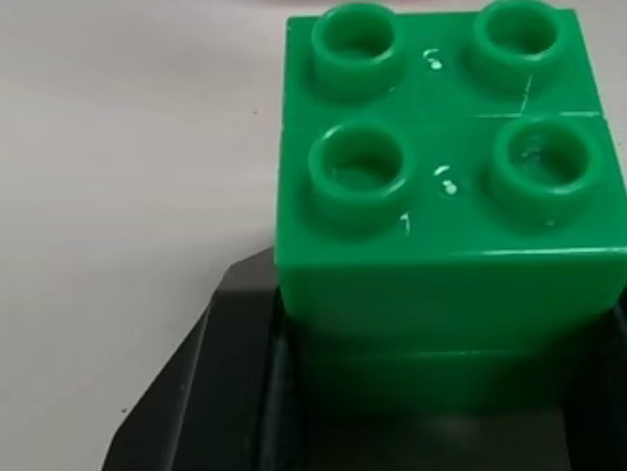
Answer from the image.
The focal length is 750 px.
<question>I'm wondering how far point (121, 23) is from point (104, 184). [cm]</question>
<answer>Roughly 3.9 cm.</answer>
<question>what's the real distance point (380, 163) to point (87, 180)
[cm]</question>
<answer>Roughly 5.6 cm.</answer>
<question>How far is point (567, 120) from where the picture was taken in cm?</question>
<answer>Roughly 7.0 cm.</answer>
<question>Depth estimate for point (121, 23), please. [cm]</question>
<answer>Roughly 13.6 cm.</answer>
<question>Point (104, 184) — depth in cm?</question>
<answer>Roughly 11.2 cm.</answer>
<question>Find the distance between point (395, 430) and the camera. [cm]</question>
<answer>Roughly 8.7 cm.</answer>
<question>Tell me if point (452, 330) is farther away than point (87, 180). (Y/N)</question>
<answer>N.</answer>
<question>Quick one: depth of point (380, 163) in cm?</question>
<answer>Roughly 7.3 cm.</answer>
